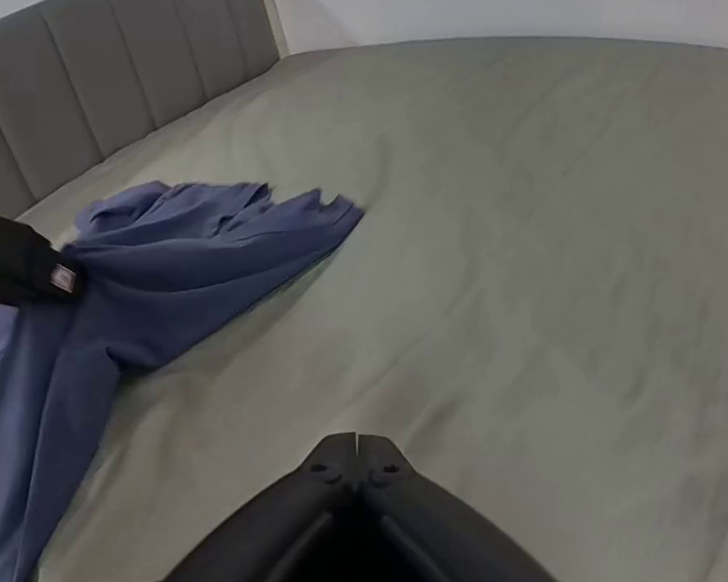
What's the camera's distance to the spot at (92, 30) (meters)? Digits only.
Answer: 0.725
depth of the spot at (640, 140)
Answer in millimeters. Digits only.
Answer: 455
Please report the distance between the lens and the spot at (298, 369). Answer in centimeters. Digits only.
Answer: 31.3
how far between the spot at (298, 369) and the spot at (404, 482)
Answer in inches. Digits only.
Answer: 9.1
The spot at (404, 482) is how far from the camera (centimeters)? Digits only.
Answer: 8.8
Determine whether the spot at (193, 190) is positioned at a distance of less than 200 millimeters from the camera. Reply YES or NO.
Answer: NO
